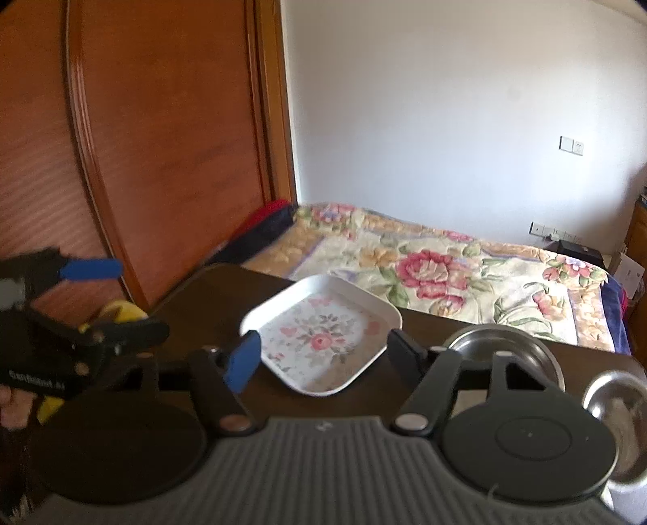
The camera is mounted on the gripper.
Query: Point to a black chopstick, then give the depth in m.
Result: No black chopstick in view
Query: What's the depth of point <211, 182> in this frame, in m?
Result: 0.89 m
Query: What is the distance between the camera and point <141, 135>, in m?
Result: 0.61 m
